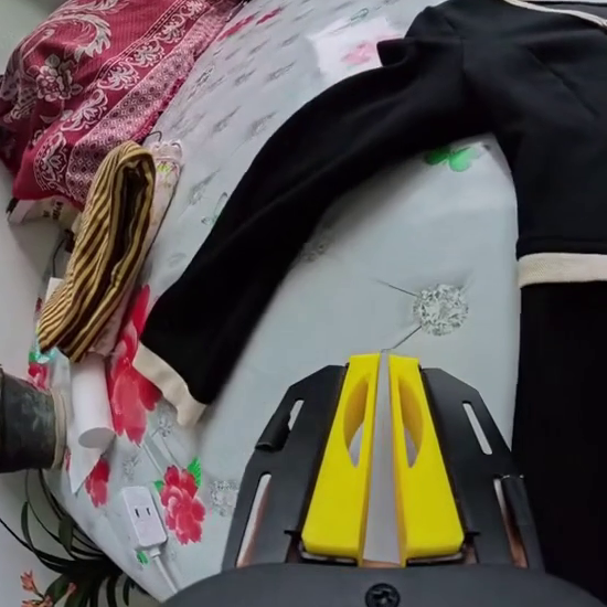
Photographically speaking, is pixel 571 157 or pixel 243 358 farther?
pixel 243 358

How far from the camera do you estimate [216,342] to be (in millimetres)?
272

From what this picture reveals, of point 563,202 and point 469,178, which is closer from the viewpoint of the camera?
point 563,202

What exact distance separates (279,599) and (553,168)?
0.766ft

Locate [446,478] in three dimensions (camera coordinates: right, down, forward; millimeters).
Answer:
(34, 43, 63)

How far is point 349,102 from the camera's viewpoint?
267 millimetres

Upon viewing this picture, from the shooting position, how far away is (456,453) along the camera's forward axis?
0.224 feet

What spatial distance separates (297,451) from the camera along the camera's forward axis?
7.9 centimetres

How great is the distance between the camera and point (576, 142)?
13.7 centimetres

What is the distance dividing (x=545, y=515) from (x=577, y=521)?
19 mm

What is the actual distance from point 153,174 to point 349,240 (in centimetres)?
28.6

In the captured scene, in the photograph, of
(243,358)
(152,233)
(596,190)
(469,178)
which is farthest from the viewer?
(152,233)

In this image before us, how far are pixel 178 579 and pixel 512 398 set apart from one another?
1.199 feet

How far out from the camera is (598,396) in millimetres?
100

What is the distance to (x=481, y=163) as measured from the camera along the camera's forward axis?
0.638 ft

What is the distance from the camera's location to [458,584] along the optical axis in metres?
0.034

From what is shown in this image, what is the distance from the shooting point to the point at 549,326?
0.127 metres

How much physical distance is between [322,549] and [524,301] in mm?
157

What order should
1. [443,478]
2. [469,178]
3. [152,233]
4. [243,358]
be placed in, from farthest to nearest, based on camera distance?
[152,233], [243,358], [469,178], [443,478]

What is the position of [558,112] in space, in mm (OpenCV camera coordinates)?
(164, -149, 149)

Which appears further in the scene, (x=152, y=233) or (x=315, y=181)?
(x=152, y=233)

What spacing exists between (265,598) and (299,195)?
0.819 feet

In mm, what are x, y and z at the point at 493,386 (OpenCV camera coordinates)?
(106, 45, 146)
